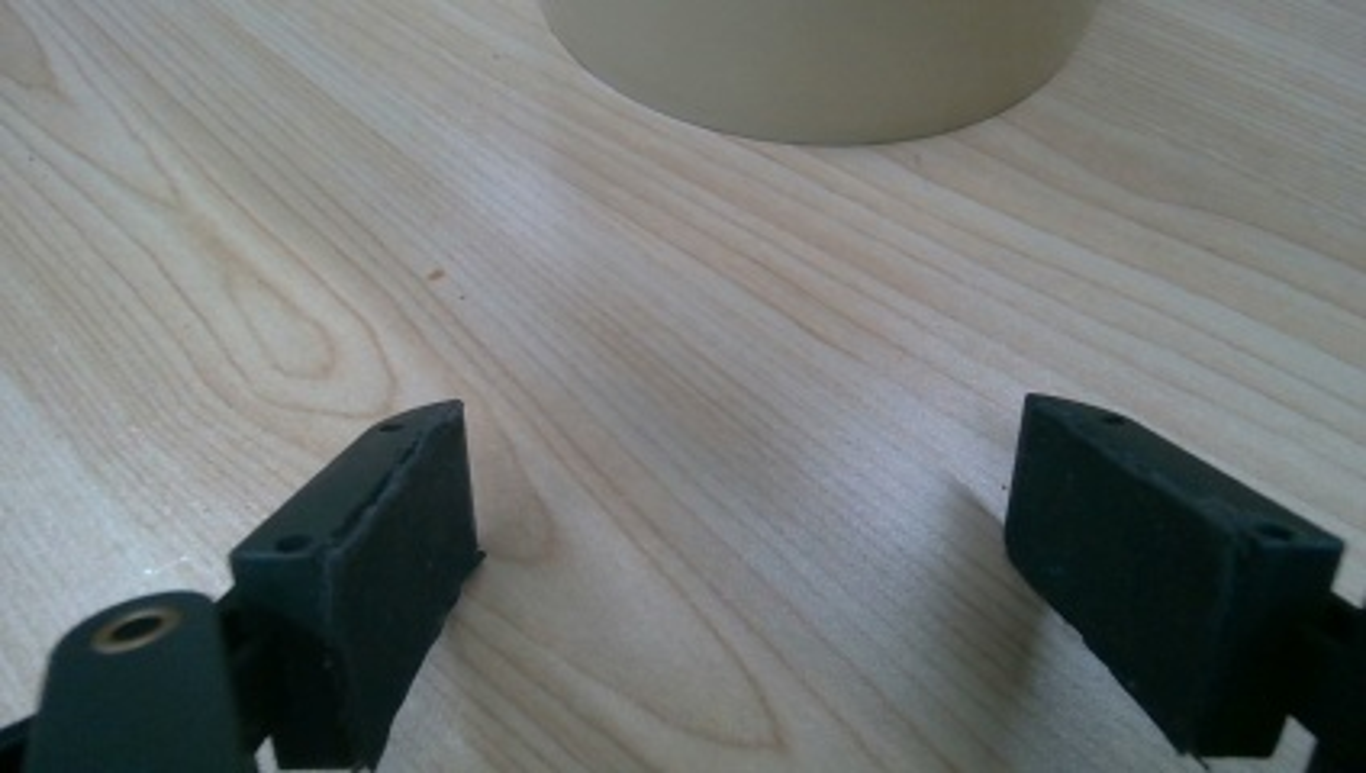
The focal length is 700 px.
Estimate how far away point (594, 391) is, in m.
0.114
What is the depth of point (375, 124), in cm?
14.5
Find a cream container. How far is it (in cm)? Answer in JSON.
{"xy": [823, 62], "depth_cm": 12.7}
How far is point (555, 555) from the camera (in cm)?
10.1
